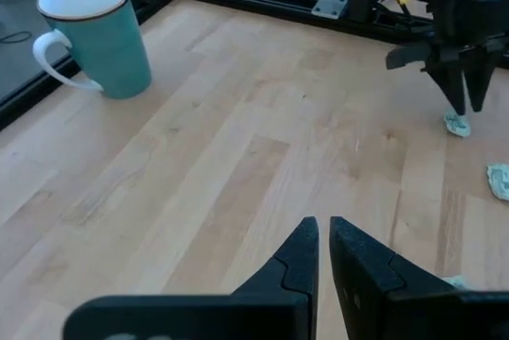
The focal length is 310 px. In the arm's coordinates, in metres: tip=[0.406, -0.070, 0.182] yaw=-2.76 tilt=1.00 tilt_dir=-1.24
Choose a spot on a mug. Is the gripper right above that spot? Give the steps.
Mug: pixel (94, 25)
Spot straight below the gripper: (288, 329)
Offset right in the image ≈ -0.222 m
Offset up in the image ≈ 0.279 m
Image right, in the arm's axes = (cos(yaw), sin(yaw)) = (cos(-2.76), sin(-2.76)) = (-0.928, -0.372)
Image up, in the arm's axes = (-sin(yaw), cos(yaw)) = (0.372, -0.928)
Move = offset right × image right + offset up × image up = -0.222 × (-0.928, -0.372) + 0.279 × (0.372, -0.928) = (0.310, -0.176) m
New position = tip + move = (0.406, -0.070) + (0.310, -0.176) = (0.716, -0.246) m
Length of the move = √(0.310² + (-0.176)²) = 0.356 m
Lined up (within 0.02 m)? 0.356 ≥ 0.02, so no
